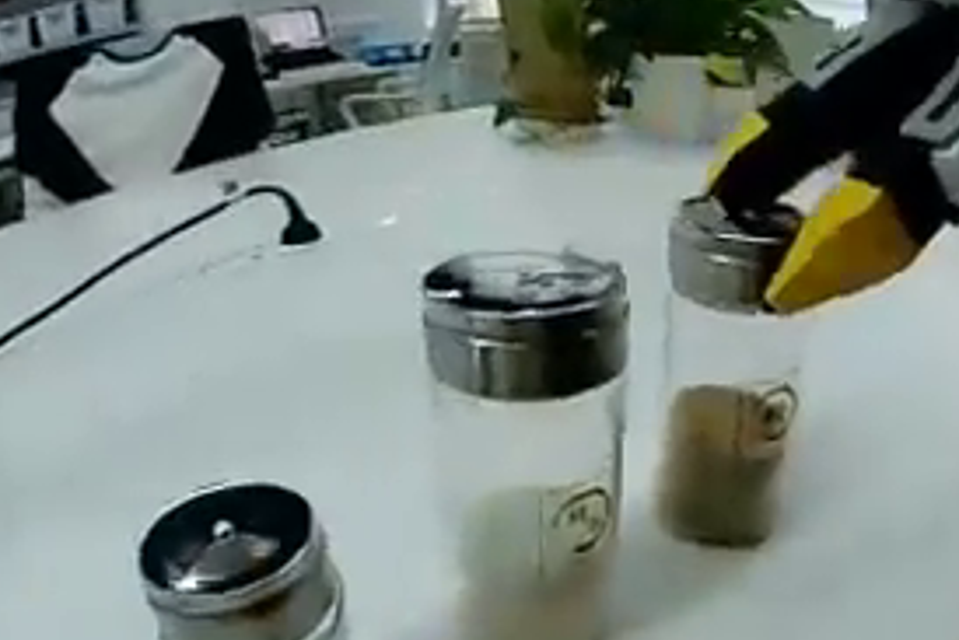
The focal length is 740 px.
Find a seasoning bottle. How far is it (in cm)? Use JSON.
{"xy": [519, 326], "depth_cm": 16.9}
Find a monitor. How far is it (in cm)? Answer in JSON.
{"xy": [288, 29], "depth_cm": 313.4}
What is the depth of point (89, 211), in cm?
95.8
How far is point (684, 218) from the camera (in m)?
0.230
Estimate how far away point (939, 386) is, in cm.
34.5
